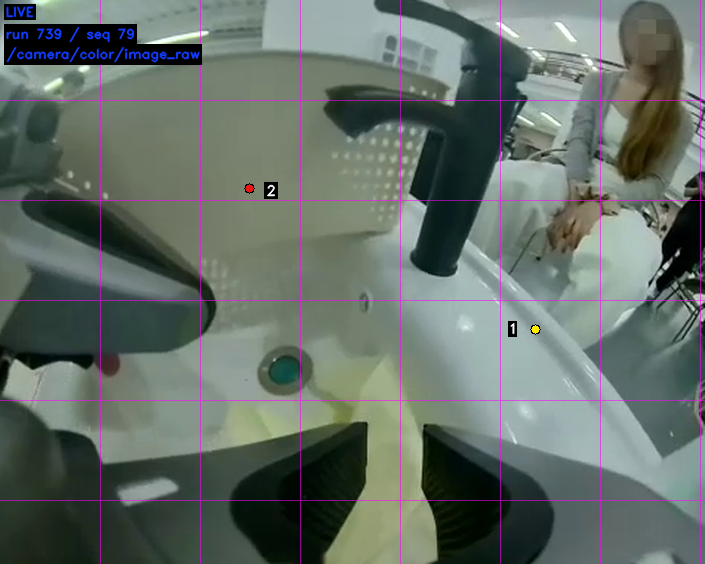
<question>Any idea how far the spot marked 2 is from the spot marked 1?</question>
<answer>about 0.235 metres</answer>
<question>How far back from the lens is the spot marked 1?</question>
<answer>about 0.132 metres</answer>
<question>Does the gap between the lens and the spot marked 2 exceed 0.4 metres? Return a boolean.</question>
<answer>false</answer>
